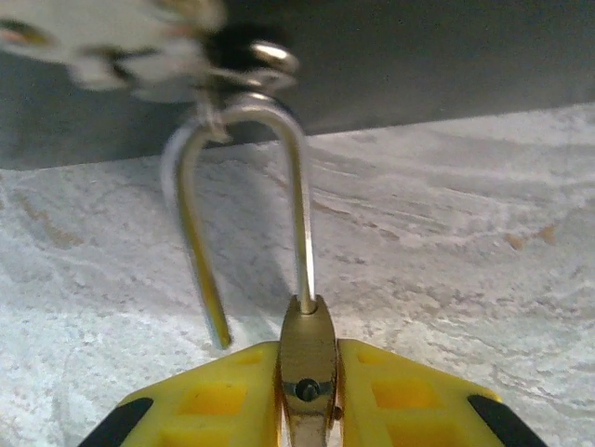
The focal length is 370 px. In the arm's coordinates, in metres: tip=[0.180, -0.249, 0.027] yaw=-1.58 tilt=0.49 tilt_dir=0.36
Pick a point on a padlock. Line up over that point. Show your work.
Padlock: at (307, 340)
Going straight down, the gripper lands at: (302, 359)
Error right in the image ~ 0.003 m
Error up in the image ~ 0.008 m
Image right, in the arm's axes = (cos(yaw), sin(yaw)) = (cos(-1.58), sin(-1.58)) = (-0.009, -1.000)
Image up, in the arm's axes = (-sin(yaw), cos(yaw)) = (1.000, -0.009)
Move = error right * image right + error up * image up = 0.003 * (-0.009, -1.000) + 0.008 * (1.000, -0.009) = (0.008, -0.003) m
Target = tip + move = (0.180, -0.249) + (0.008, -0.003) = (0.188, -0.252) m
Distance to move = sqrt(0.008**2 + (-0.003)**2) = 0.009 m
Lined up already (within 0.02 m)? 0.009 < 0.02, so yes
